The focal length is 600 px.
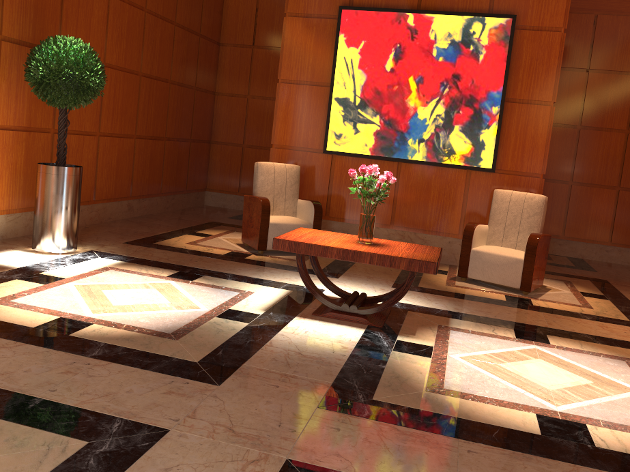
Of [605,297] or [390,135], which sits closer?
[605,297]

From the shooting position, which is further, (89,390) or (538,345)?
(538,345)

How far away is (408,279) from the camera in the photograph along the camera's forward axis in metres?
4.27

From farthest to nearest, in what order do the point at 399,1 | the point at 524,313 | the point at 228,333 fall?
the point at 399,1
the point at 524,313
the point at 228,333

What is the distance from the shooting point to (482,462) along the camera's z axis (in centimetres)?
257

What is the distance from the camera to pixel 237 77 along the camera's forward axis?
31.9 ft

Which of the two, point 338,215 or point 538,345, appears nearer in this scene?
point 538,345

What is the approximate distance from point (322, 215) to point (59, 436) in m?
4.56

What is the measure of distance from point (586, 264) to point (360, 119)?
380 centimetres

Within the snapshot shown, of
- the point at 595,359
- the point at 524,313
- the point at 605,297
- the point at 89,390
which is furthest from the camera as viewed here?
the point at 605,297

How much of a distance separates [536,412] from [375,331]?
1.29m

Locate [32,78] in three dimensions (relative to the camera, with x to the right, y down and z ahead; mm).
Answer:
(-2459, -1368, 5175)

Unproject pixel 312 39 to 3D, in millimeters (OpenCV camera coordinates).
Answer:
(-24, -2368, 7157)

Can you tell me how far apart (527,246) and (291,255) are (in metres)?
2.43

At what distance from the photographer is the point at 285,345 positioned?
372cm

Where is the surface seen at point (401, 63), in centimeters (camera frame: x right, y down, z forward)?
(99, -199, 688)

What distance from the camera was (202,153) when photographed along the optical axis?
31.9 ft

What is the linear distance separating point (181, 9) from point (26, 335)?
618cm

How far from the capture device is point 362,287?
5.47 metres

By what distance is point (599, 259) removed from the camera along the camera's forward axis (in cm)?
877

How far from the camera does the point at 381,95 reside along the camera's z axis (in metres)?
6.98

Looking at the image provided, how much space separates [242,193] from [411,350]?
649cm

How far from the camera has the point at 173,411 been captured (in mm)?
2705
